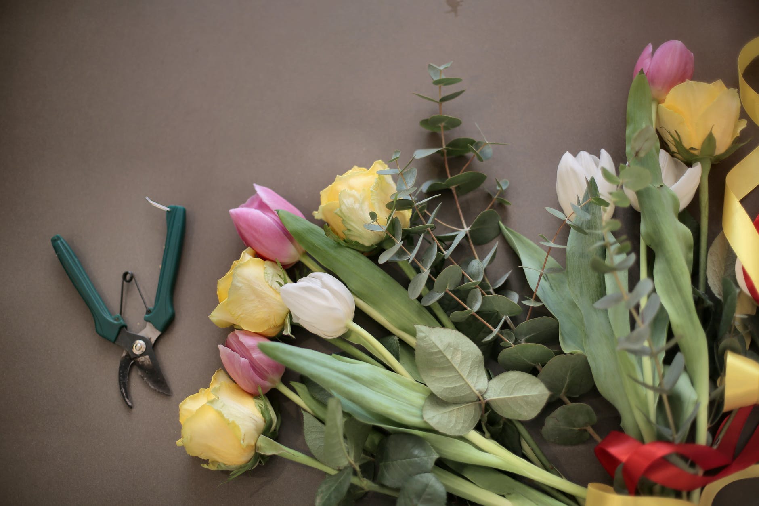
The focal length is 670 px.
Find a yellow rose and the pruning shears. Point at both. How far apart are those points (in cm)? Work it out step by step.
Yellow rose: pixel (223, 423), depth ≈ 48.7 cm
Pruning shears: pixel (152, 313), depth ≈ 57.8 cm
Gap in the image plane ≈ 10.8 cm
Depth gap = 57.8 - 48.7 = 9.1 cm
Straight-line distance = √(gap in the image plane² + depth gap²) = √(10.8² + 9.1²) = 14.1 cm
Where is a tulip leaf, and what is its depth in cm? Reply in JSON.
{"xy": [360, 276], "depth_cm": 52.9}
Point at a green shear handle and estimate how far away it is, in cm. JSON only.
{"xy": [168, 269], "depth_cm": 58.1}
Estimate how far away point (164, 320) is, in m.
0.576
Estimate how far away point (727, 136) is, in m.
0.510
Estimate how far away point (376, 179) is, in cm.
51.0
